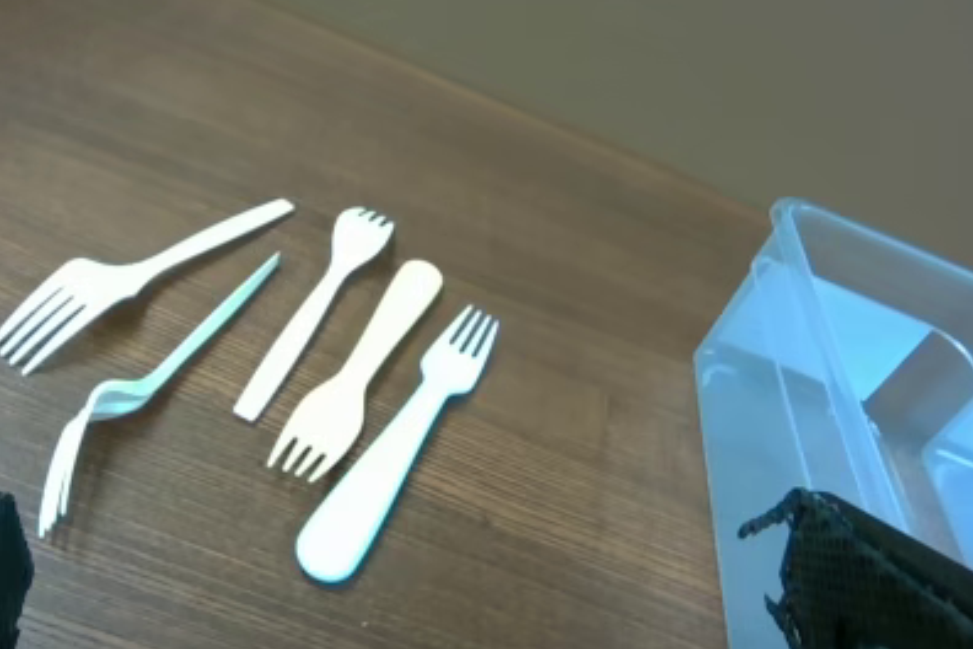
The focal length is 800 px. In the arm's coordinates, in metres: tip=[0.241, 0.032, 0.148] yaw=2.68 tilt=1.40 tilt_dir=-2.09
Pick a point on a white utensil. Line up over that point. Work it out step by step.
White utensil: pixel (362, 234)
Spot straight below the gripper: below the picture
Offset right in the picture ≈ 0.027 m
Offset up in the picture ≈ 0.277 m
Picture right, in the arm's axes = (cos(yaw), sin(yaw)) = (cos(2.68), sin(2.68)) = (-0.895, 0.445)
Picture up, in the arm's axes = (-sin(yaw), cos(yaw)) = (-0.445, -0.895)
Move = offset right · picture right + offset up · picture up = 0.027 · (-0.895, 0.445) + 0.277 · (-0.445, -0.895) = (-0.147, -0.236) m
New position = tip + move = (0.241, 0.032) + (-0.147, -0.236) = (0.094, -0.204) m
Distance to move = √((-0.147)² + (-0.236)²) = 0.278 m
Lined up already (within 0.02 m)? 0.278 ≥ 0.02, so no
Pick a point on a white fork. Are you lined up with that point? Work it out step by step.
White fork: pixel (323, 426)
Spot straight below the gripper: below the picture
Offset right in the picture ≈ 0.020 m
Offset up in the picture ≈ 0.152 m
Picture right, in the arm's axes = (cos(yaw), sin(yaw)) = (cos(2.68), sin(2.68)) = (-0.895, 0.445)
Picture up, in the arm's axes = (-sin(yaw), cos(yaw)) = (-0.445, -0.895)
Move = offset right · picture right + offset up · picture up = 0.020 · (-0.895, 0.445) + 0.152 · (-0.445, -0.895) = (-0.086, -0.127) m
New position = tip + move = (0.241, 0.032) + (-0.086, -0.127) = (0.155, -0.095) m
Distance to move = √((-0.086)² + (-0.127)²) = 0.153 m
Lined up (within 0.02 m)? 0.153 ≥ 0.02, so no
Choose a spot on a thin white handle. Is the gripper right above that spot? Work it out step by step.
Thin white handle: pixel (416, 283)
Spot straight below the gripper: below the picture
Offset right in the picture ≈ 0.058 m
Offset up in the picture ≈ 0.253 m
Picture right, in the arm's axes = (cos(yaw), sin(yaw)) = (cos(2.68), sin(2.68)) = (-0.895, 0.445)
Picture up, in the arm's axes = (-sin(yaw), cos(yaw)) = (-0.445, -0.895)
Move = offset right · picture right + offset up · picture up = 0.058 · (-0.895, 0.445) + 0.253 · (-0.445, -0.895) = (-0.164, -0.201) m
New position = tip + move = (0.241, 0.032) + (-0.164, -0.201) = (0.077, -0.169) m
Distance to move = √((-0.164)² + (-0.201)²) = 0.259 m
Lined up (within 0.02 m)? 0.259 ≥ 0.02, so no
